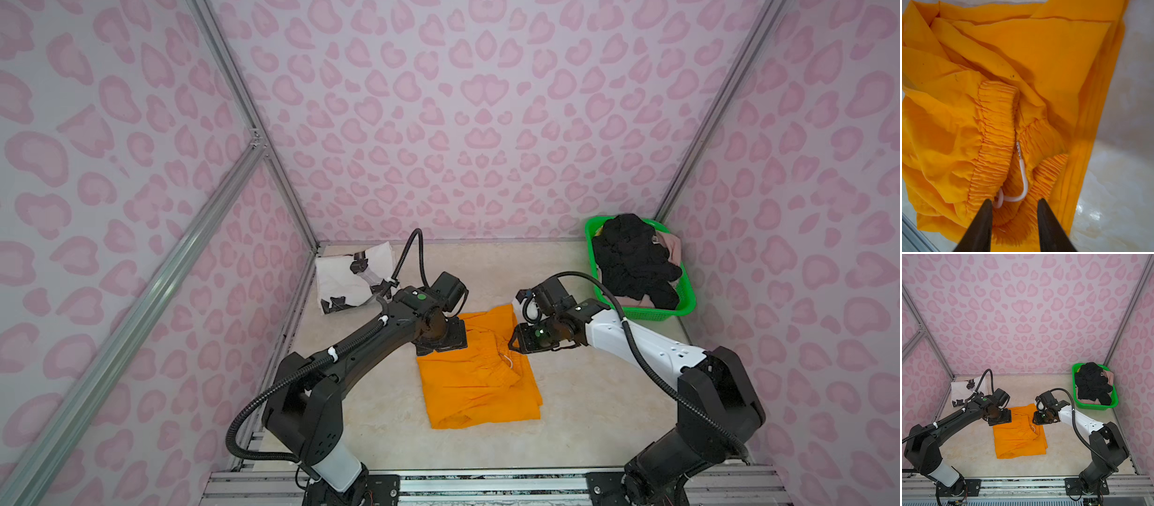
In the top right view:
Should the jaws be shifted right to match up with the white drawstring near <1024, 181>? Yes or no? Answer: yes
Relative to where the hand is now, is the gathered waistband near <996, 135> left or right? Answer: left
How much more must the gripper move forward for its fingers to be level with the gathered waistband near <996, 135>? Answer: 6.6 cm
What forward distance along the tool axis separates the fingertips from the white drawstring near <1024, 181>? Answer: 4.3 cm
